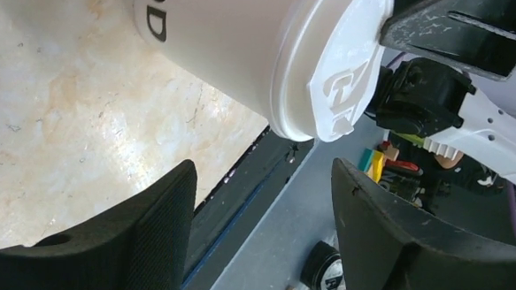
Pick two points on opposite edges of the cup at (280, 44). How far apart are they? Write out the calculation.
Actual span ≈ 12.0 cm
Edge pixels: (151, 43), (381, 46)
Span in the image = √((381 - 151)² + (46 - 43)²) = 230 px
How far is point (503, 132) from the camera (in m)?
0.423
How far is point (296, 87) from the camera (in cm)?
14.8
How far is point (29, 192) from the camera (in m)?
0.200
